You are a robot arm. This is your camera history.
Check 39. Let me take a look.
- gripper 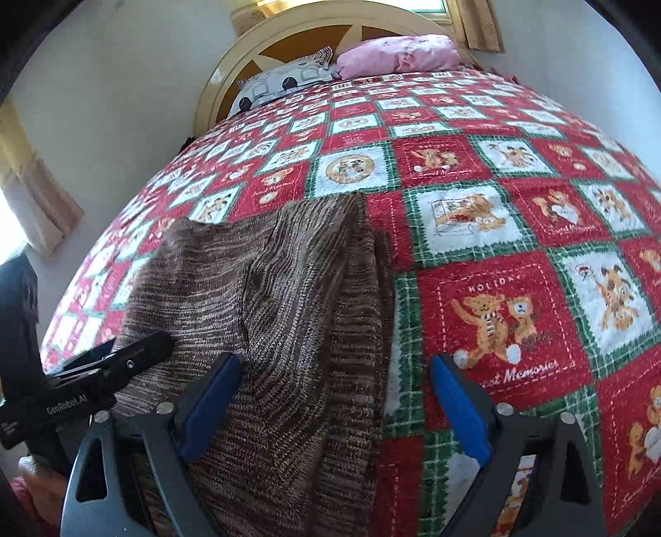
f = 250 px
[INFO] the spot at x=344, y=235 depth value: 13 cm
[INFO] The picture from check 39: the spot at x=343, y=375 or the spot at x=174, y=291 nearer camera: the spot at x=343, y=375
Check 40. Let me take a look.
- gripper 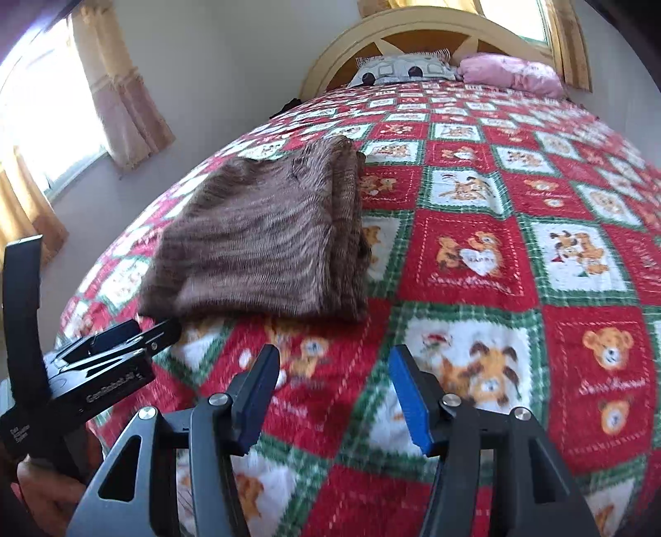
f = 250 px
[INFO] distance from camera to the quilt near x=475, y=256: 15 cm
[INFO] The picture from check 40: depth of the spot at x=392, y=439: 9 cm
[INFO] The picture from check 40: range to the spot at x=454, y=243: 16 cm
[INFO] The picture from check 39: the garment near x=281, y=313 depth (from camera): 12 cm
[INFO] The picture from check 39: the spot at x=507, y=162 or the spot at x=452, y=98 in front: the spot at x=507, y=162
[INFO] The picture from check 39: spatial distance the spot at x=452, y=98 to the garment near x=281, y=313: 54 cm
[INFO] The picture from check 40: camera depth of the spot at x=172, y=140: 111 cm
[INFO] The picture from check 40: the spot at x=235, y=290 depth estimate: 16 cm
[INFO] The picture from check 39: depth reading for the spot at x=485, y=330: 11 cm
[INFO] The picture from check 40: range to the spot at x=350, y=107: 66 cm
